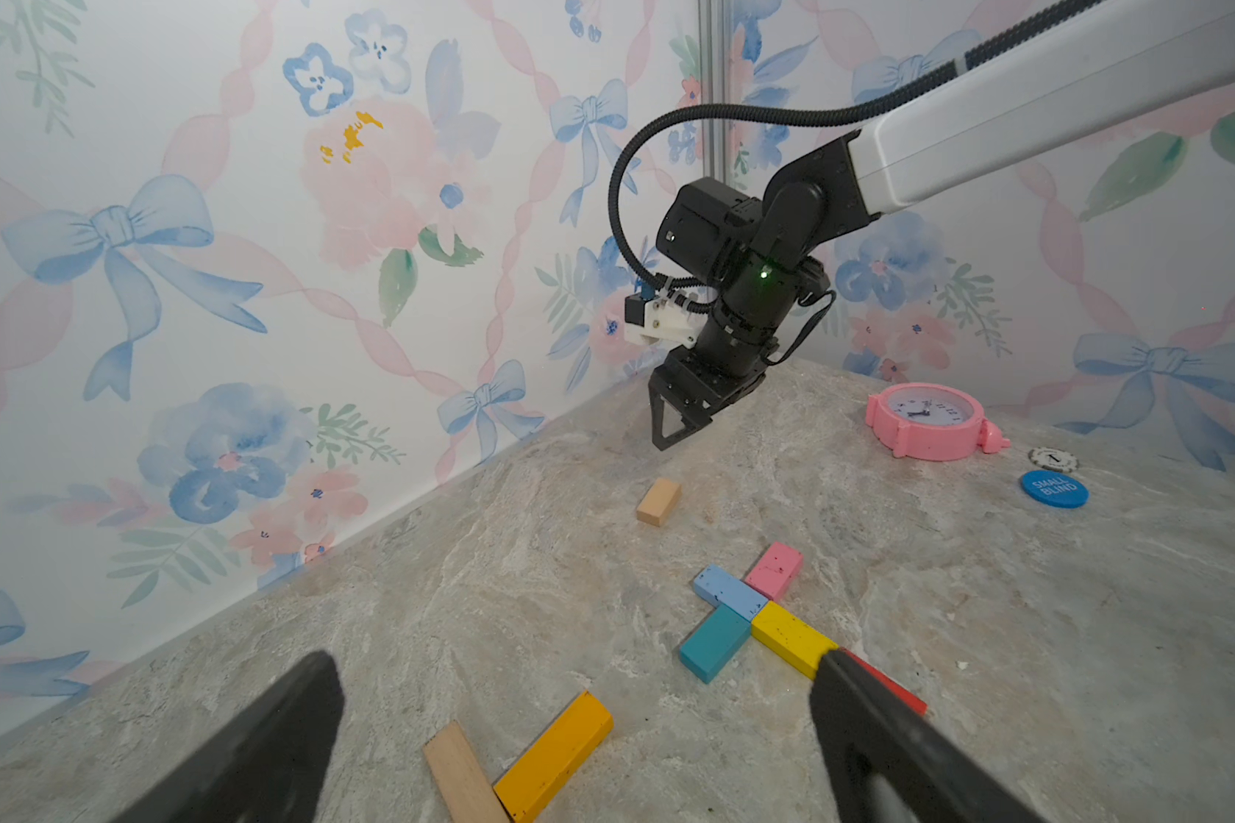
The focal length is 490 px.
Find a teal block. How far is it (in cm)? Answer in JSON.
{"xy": [724, 631], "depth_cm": 41.2}
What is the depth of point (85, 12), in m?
0.397
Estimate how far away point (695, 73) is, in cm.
80.5
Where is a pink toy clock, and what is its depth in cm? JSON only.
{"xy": [930, 423], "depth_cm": 58.4}
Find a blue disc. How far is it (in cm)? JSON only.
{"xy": [1047, 487], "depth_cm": 49.4}
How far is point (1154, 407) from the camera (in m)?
0.546
